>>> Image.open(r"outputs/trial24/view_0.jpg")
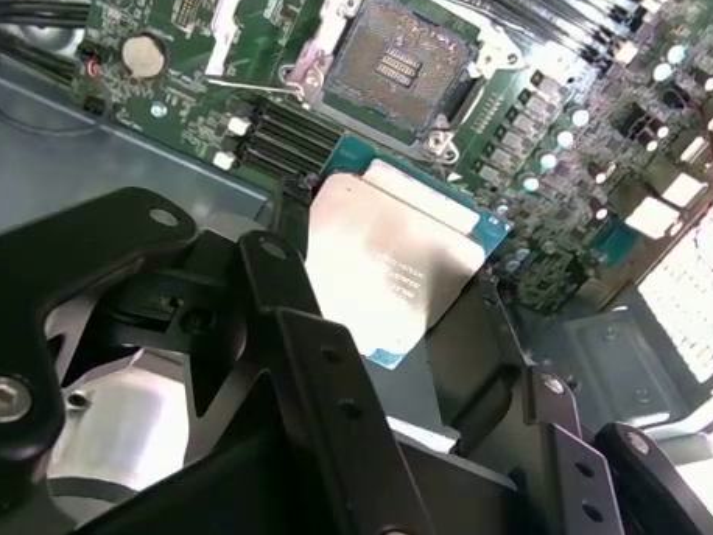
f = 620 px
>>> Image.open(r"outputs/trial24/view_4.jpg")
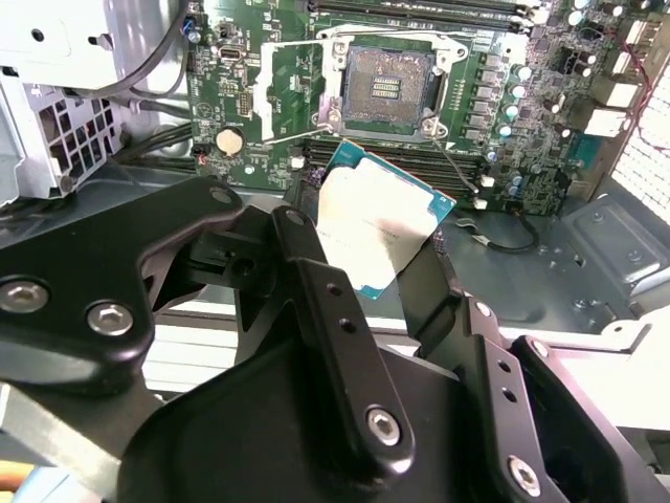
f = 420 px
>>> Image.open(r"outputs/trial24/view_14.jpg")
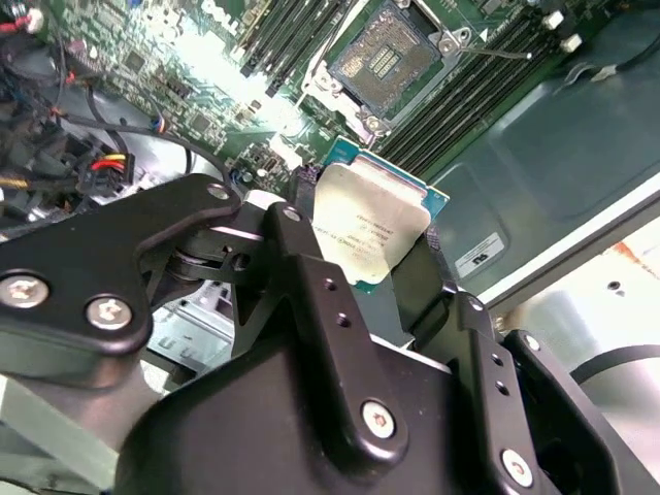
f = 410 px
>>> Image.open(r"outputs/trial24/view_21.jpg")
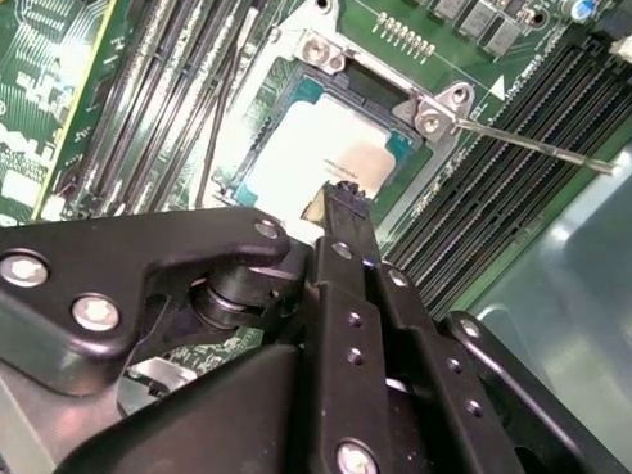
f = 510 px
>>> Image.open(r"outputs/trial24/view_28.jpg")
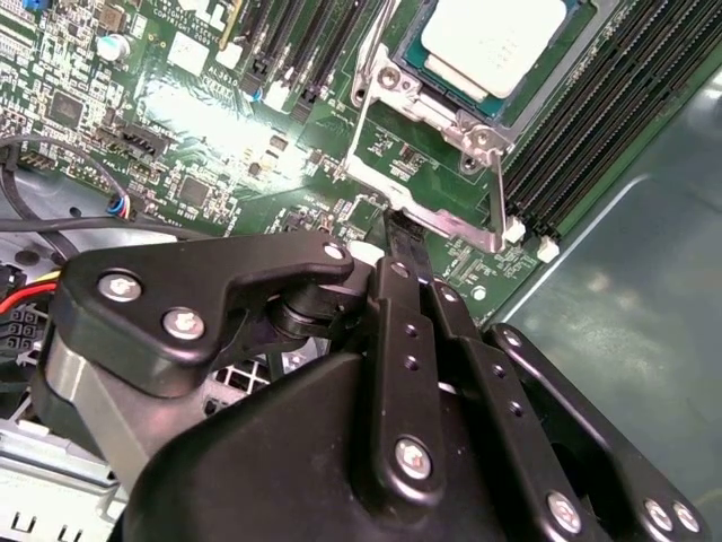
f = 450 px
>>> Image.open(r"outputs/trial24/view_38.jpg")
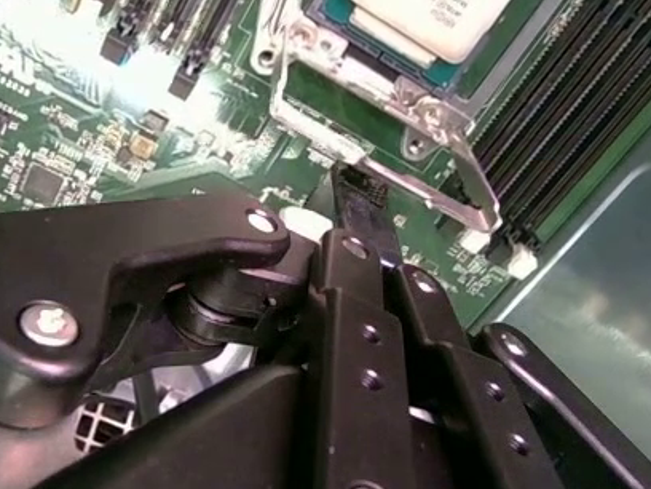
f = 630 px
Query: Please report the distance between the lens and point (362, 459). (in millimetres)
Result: 70 mm
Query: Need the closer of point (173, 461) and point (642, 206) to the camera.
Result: Point (173, 461)
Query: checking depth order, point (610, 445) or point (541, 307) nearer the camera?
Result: Point (610, 445)
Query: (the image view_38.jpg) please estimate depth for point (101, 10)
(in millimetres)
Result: 167 mm
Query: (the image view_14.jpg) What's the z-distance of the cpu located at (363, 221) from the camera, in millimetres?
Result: 146 mm
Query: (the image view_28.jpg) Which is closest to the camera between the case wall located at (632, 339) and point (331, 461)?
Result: Point (331, 461)
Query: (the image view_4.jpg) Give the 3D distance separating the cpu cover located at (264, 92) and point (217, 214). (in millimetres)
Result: 227 mm
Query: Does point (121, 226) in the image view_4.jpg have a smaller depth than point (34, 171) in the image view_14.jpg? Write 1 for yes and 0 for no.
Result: 1
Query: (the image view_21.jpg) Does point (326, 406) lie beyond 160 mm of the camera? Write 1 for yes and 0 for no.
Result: 0
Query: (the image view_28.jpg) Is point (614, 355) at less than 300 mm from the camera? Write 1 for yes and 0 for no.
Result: 1
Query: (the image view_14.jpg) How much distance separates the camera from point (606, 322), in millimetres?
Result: 343 mm
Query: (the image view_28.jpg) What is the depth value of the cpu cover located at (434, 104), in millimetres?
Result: 179 mm
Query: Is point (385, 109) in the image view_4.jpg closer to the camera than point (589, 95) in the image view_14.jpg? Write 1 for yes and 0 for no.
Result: 0
